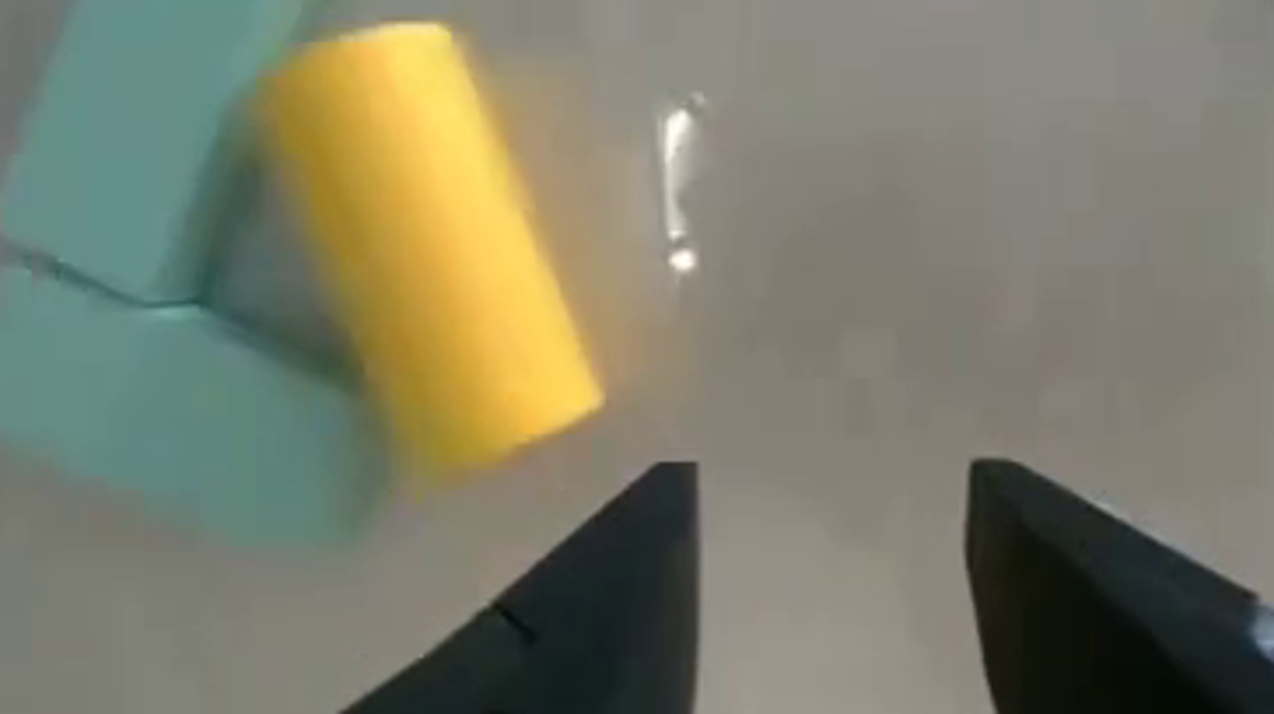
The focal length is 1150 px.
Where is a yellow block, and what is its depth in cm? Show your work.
Location: (390, 155)
Endpoints: (342, 37), (511, 448)
Apparent size = sqrt((511 - 342)**2 + (448 - 37)**2) = 444 px
Actual size ~ 6.4 cm
Depth = focal length * actual size / apparent size = 1150 * 6.4 / 444 = 16.6 cm
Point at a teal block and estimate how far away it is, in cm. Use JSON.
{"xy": [124, 173], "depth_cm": 18.6}
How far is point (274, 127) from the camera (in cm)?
16.9
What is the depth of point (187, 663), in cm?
20.6
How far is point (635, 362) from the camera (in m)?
0.192
